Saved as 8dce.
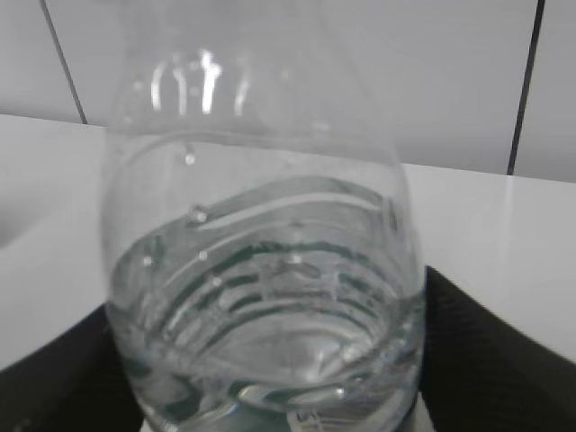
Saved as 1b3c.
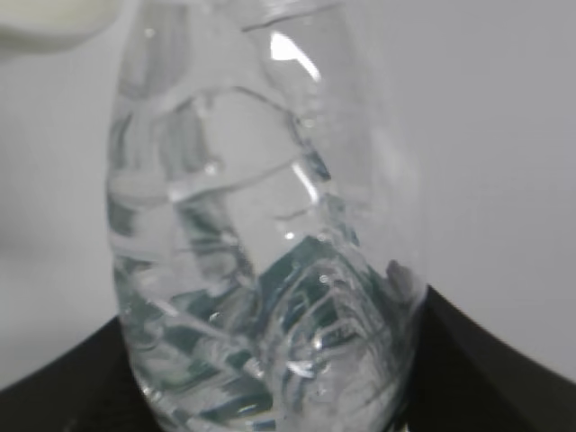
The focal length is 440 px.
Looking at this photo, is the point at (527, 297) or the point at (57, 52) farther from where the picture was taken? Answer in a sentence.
It would be the point at (527, 297).

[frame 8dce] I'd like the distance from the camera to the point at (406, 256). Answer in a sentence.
It's roughly 9.5 in from the lens.

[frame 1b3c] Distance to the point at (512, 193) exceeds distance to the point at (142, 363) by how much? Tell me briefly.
Estimated 10.1 in.

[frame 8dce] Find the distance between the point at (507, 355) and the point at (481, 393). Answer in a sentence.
My estimate is 0.3 in.

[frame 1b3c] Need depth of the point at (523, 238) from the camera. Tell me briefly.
Looks like 13.2 in.

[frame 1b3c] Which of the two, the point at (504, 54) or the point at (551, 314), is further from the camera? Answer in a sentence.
The point at (504, 54) sits farther back.

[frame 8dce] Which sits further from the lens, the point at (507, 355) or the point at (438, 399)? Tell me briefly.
The point at (438, 399), by depth.

